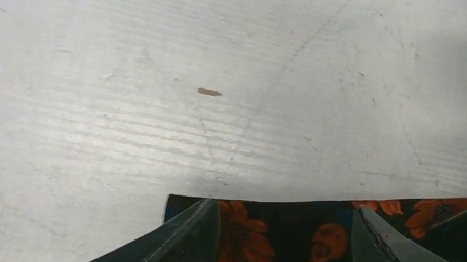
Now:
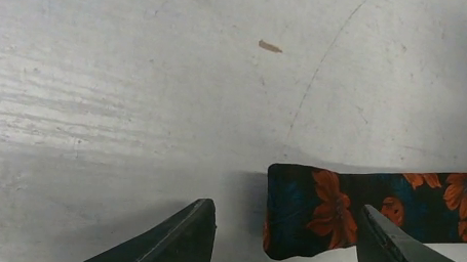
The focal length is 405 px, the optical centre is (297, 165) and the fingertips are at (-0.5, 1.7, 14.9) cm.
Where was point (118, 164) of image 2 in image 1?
[80, 194]
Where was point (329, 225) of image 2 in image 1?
[220, 250]
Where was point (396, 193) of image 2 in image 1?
[338, 220]
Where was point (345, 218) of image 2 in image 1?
[247, 242]
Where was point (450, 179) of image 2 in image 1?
[418, 205]
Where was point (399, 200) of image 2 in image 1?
[342, 226]
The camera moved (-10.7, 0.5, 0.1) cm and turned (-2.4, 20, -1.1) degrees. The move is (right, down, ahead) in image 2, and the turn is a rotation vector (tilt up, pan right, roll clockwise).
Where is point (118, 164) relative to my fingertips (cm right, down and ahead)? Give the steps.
Match in image 1: (80, 194)
Lens distortion: small
Corrected for the turn = (80, 194) rotated by (2.4, -20, 1.1) degrees = (-155, 176)
Parallax in x = -155 - 118 = -273 px
Pixels from centre = -155 - 297 = -452 px
Depth = (focal length × move right - pixels from centre × move ahead) / parallax = (405 × (-10.7) - (-452) × 0.1) / (-273) = (-4333.5 - (-45.2)) / (-273) = -4288.3 / (-273) = 15.7 cm
Right of the camera = (x - centre x) × depth / focal length = (118 - 297) × 15.7 / 405 = -6.9 cm
Down from the camera = (y - centre y) × depth / focal length = (164 - 165) × 15.7 / 405 = 0.0 cm
From the fingertips = (right, down, depth) - fingertips = (-6.9, 0.0, 15.7) - (-0.5, 1.7, 14.9) = (-6.4, -1.7, 0.8) cm
Between the fingers? no
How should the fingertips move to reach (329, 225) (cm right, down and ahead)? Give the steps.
Match in image 1: (220, 250)
Lens distortion: small
Corrected for the turn = (220, 250) rotated by (2.4, -20, 1.1) degrees = (56, 240)
Parallax in x = 56 - 329 = -273 px
Pixels from centre = 56 - 297 = -241 px
Depth = (focal length × move right - pixels from centre × move ahead) / parallax = (405 × (-10.7) - (-241) × 0.1) / (-273) = (-4333.5 - (-24.1)) / (-273) = -4309.4 / (-273) = 15.8 cm
Right of the camera = (x - centre x) × depth / focal length = (329 - 297) × 15.8 / 405 = 1.2 cm
Down from the camera = (y - centre y) × depth / focal length = (225 - 165) × 15.8 / 405 = 2.3 cm
From the fingertips = (right, down, depth) - fingertips = (1.2, 2.3, 15.8) - (-0.5, 1.7, 14.9) = (1.7, 0.6, 0.9) cm
Between the fingers? maybe
